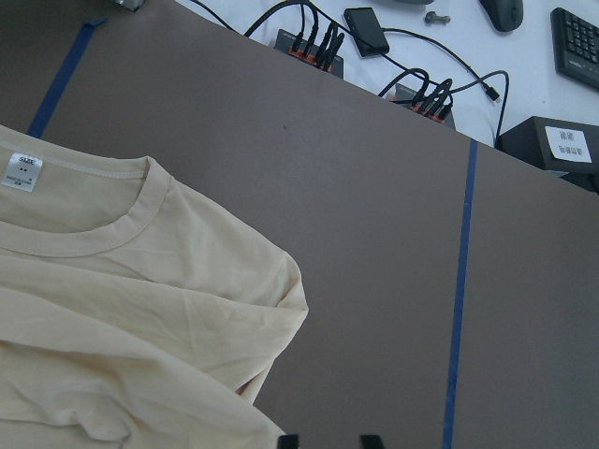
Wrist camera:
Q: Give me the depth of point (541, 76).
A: 0.745 m
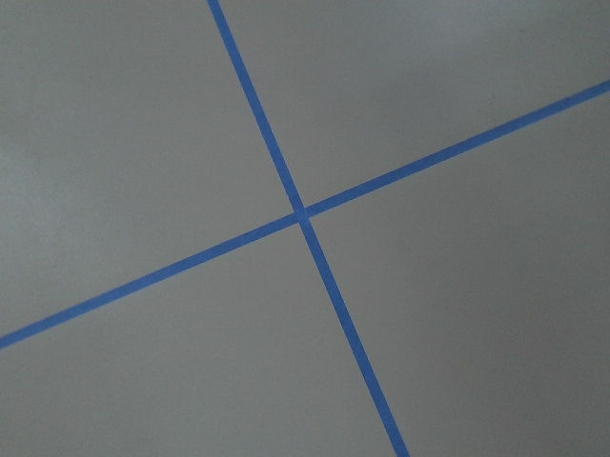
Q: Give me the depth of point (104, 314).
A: 0.414 m
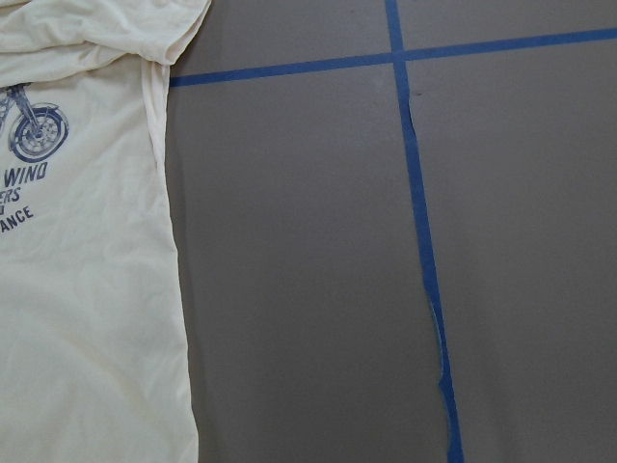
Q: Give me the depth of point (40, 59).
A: 0.400 m
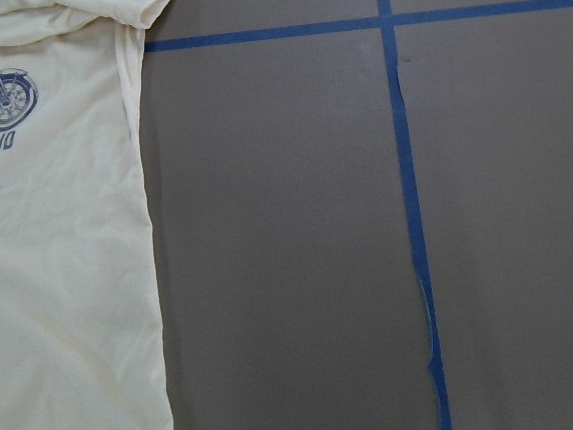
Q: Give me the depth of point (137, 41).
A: 0.371 m
